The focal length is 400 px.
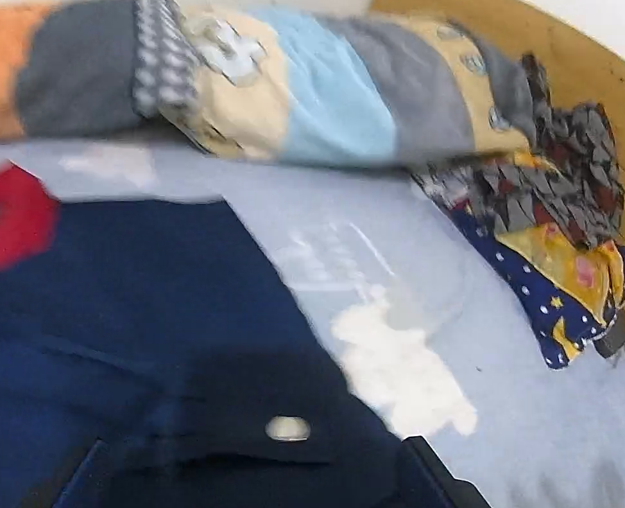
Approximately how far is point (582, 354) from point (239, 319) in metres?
0.443

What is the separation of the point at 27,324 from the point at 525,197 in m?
0.514

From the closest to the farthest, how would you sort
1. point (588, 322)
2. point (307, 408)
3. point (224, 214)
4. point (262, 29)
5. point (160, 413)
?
1. point (160, 413)
2. point (307, 408)
3. point (224, 214)
4. point (588, 322)
5. point (262, 29)

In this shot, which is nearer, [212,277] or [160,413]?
[160,413]

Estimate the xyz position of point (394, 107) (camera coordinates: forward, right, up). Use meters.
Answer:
(0.445, 0.101, 0.177)

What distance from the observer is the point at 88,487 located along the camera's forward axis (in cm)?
7.7

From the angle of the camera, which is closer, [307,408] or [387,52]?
[307,408]

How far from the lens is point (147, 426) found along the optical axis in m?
0.148

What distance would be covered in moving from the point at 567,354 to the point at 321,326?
31.7 cm

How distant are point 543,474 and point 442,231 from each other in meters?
0.301

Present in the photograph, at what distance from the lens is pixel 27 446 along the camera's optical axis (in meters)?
0.115

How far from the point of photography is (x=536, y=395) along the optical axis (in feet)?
1.016

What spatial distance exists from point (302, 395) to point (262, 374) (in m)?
0.024

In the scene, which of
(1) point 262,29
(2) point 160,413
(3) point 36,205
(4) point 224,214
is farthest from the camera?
(1) point 262,29

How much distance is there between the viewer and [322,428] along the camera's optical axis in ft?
0.587

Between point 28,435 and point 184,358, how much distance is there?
88mm

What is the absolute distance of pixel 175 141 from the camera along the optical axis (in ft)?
1.316

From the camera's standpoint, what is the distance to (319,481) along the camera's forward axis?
157 mm

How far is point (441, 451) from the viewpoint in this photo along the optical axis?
0.222m

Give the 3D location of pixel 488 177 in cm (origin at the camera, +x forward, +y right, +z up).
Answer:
(46.0, 22.1, 10.3)

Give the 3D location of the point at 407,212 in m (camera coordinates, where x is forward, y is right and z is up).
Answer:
(0.464, 0.113, 0.051)

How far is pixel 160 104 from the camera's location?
1.069 feet

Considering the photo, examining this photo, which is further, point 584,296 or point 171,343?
point 584,296
